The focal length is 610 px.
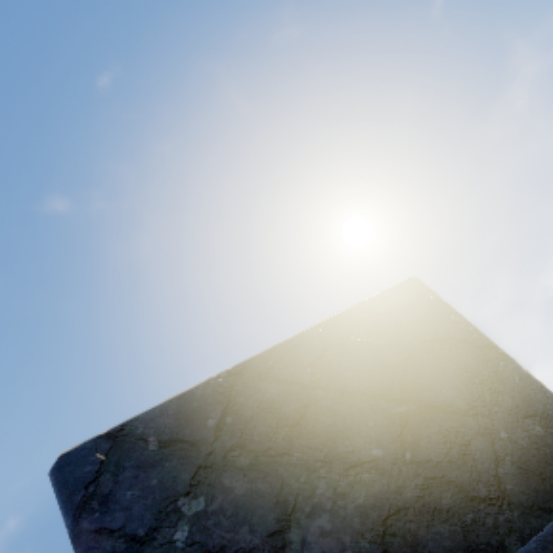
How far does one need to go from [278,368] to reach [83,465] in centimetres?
61

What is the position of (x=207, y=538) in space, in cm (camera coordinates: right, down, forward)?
(-16, 64, 163)

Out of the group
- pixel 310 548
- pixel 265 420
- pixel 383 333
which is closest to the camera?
pixel 310 548

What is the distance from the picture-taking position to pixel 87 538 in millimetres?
1667

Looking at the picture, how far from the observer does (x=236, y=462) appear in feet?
5.83

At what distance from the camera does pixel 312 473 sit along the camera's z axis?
1.73m

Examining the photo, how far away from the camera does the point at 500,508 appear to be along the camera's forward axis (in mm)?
1618

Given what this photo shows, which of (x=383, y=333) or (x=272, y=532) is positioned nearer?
(x=272, y=532)

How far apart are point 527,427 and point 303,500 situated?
26.6 inches

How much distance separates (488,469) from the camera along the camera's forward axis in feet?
5.56

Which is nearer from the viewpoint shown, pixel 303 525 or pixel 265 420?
pixel 303 525

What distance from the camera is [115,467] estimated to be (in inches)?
70.7

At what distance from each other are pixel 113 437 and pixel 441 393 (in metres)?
0.97

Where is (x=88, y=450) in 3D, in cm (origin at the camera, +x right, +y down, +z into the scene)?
(-51, 48, 184)

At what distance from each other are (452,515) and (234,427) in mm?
644

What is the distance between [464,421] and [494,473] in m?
0.17

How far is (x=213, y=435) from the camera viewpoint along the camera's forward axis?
184 cm

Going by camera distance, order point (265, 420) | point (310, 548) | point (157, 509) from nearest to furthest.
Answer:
point (310, 548), point (157, 509), point (265, 420)

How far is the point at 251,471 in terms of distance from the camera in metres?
1.75

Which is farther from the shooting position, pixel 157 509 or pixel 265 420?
pixel 265 420

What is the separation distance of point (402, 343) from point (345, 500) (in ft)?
1.86

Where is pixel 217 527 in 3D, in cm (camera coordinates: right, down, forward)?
(-14, 62, 165)

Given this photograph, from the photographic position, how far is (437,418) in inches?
71.8
